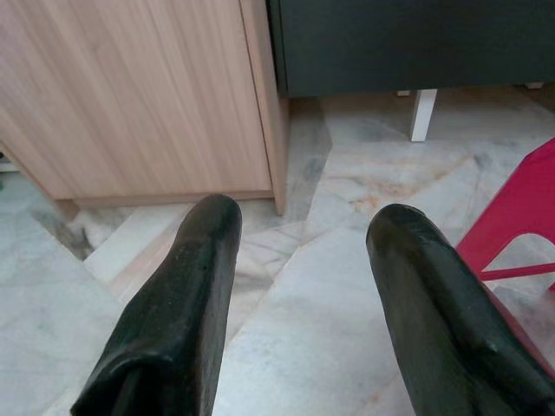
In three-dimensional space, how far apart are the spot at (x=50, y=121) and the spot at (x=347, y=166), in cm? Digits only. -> 68.3
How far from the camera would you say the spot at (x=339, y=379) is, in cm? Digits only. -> 59.7
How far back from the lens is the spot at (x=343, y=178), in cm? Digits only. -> 91.5
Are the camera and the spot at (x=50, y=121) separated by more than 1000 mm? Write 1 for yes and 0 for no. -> 0
